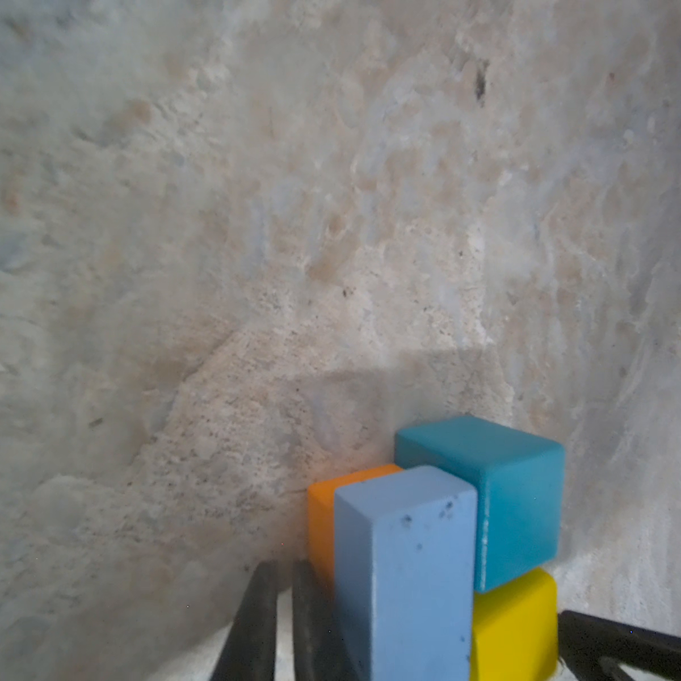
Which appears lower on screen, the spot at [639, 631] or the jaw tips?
The spot at [639, 631].

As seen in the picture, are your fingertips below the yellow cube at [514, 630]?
No.

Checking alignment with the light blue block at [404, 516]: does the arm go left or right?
Right.

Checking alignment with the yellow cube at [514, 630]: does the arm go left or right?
Right.

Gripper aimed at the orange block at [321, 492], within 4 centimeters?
Yes.

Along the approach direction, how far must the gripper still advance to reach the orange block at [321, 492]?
0.4 inches.

